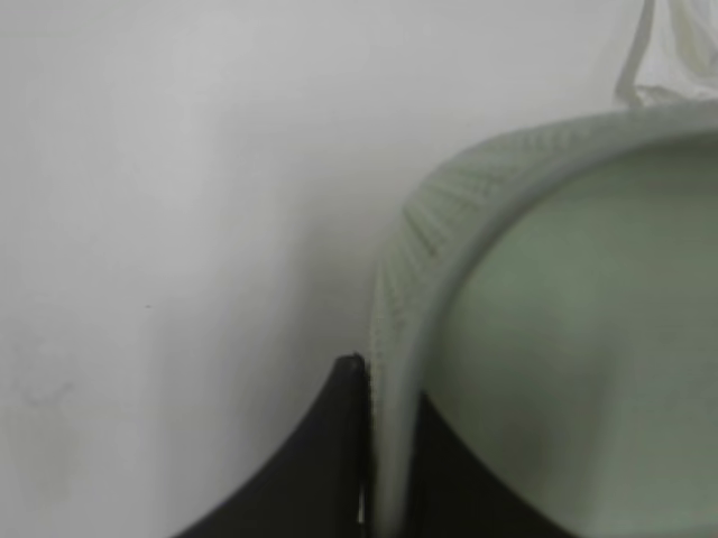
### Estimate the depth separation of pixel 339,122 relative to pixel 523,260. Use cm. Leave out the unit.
3.2

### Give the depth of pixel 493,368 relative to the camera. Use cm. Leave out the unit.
16.5

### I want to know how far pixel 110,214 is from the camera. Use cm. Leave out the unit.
19.1

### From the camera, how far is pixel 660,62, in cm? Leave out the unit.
19.6

